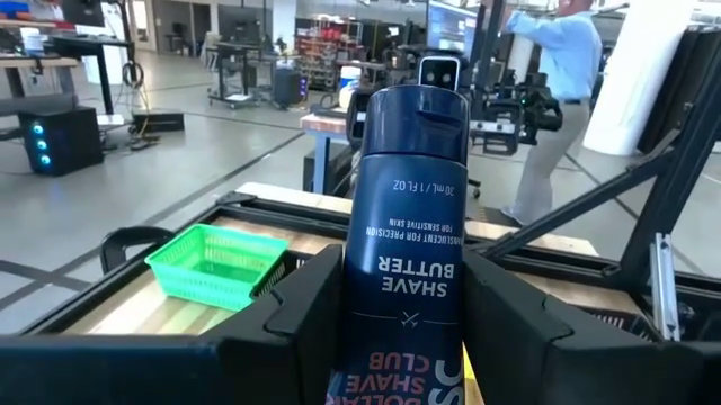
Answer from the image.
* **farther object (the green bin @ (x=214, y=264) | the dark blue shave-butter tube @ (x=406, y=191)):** the green bin
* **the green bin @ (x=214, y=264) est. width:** 16.1 cm
